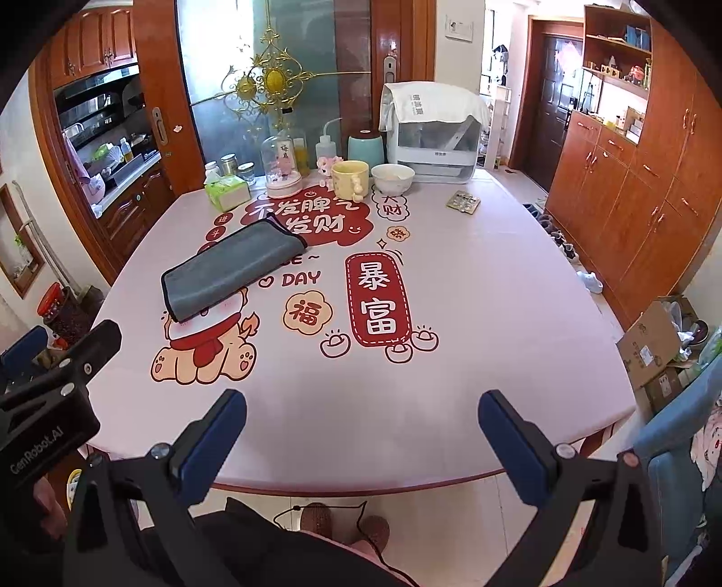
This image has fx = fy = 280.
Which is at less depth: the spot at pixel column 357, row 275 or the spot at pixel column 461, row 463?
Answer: the spot at pixel column 461, row 463
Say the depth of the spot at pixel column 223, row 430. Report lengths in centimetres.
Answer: 8.9 cm
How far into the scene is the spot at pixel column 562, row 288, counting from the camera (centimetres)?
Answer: 47.3 cm
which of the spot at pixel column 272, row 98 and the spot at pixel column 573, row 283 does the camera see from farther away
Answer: the spot at pixel column 272, row 98
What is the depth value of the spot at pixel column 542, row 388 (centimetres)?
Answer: 34.6 cm
